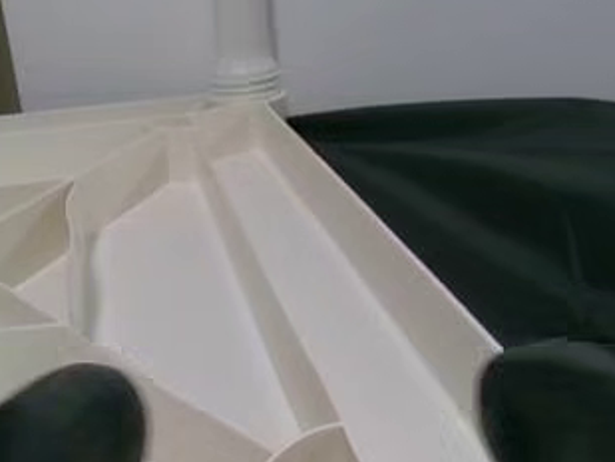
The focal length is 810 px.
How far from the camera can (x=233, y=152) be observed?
48.9cm

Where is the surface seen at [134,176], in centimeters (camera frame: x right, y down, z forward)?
(-9.2, -2.9, 42.6)

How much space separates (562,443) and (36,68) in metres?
0.565

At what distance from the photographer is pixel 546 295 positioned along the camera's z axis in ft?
0.945

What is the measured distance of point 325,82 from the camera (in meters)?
0.549

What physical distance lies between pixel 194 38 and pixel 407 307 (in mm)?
358

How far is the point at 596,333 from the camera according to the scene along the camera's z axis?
0.845 ft

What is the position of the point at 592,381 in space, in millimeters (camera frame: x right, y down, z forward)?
(30, 16, 86)

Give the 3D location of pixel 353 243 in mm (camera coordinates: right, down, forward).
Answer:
(17, 5, 306)

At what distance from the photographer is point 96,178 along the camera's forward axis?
0.391 metres

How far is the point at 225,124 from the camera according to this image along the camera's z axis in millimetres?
501

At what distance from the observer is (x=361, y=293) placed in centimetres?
28.0

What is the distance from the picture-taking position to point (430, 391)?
8.52 inches

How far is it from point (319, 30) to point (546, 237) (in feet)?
0.863

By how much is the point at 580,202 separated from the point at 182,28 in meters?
0.312

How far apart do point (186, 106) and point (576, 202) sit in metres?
0.292

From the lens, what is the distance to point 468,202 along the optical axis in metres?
0.381
